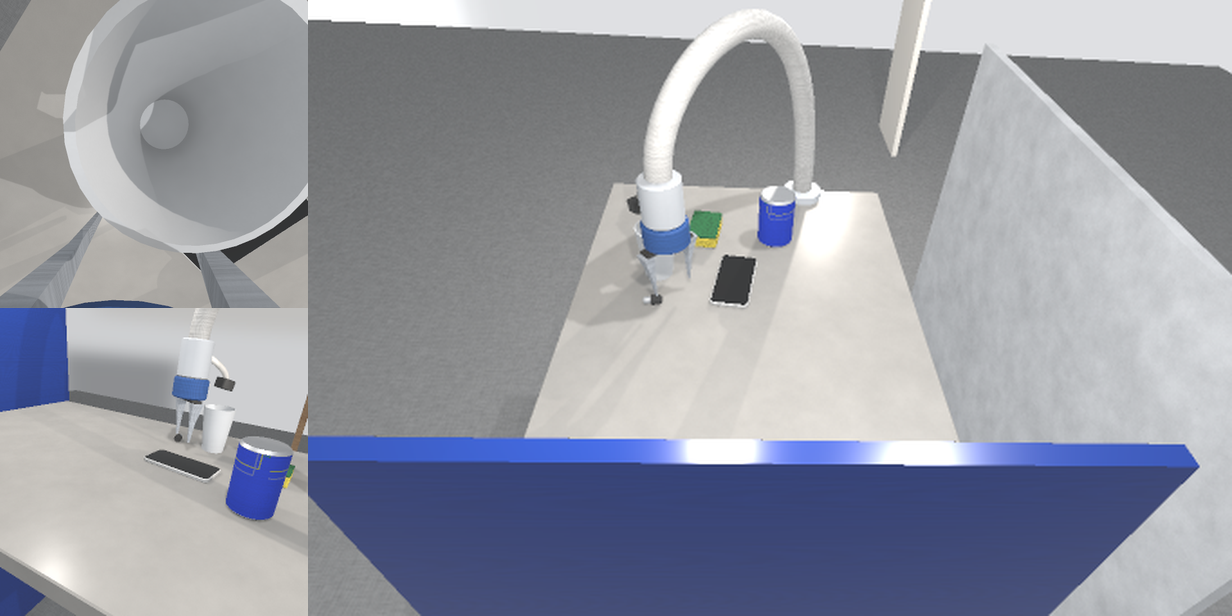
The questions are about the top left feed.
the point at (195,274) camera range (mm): 190
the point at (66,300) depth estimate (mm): 191
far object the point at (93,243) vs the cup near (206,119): point at (93,243)
